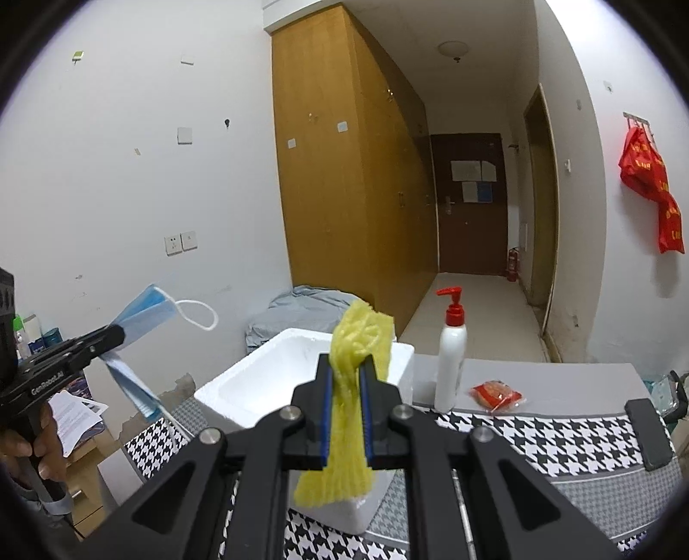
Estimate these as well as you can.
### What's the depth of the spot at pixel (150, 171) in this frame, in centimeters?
Approximately 82.5 centimeters.

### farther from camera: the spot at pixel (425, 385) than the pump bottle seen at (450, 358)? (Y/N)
Y

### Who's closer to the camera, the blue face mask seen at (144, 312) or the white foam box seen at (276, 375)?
It looks like the blue face mask is nearer.

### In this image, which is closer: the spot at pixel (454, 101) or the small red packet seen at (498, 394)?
The small red packet seen at (498, 394) is closer.

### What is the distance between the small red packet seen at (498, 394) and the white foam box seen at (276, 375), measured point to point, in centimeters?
Roughly 34.1 centimeters.

